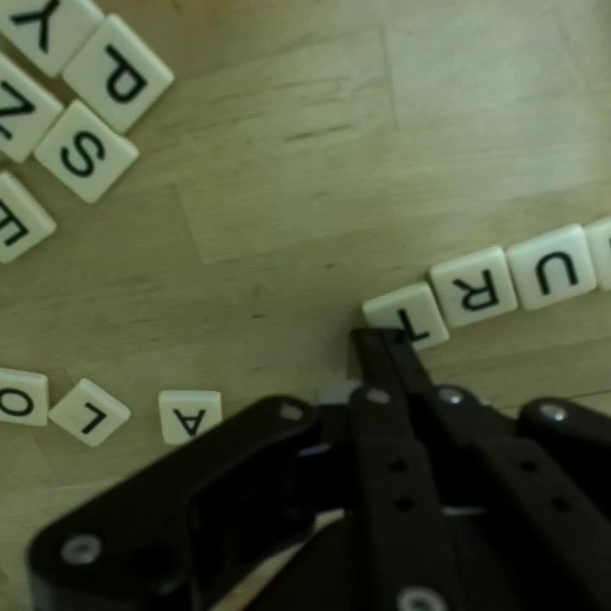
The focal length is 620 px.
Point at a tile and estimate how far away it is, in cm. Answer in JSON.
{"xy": [119, 77], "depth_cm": 13.9}
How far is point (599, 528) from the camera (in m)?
0.082
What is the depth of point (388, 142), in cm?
14.7
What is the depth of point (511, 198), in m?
0.152
